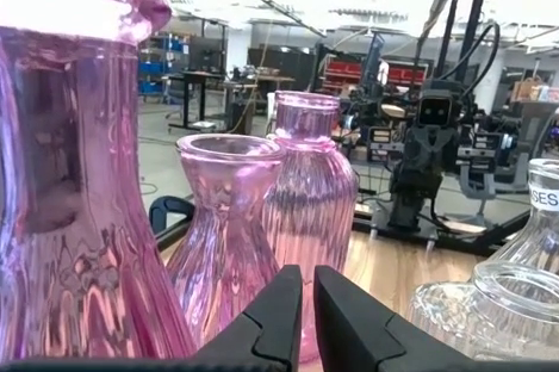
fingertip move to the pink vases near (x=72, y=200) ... left by 4.5 centimetres, up by 3.5 centimetres, back by 3.4 centimetres
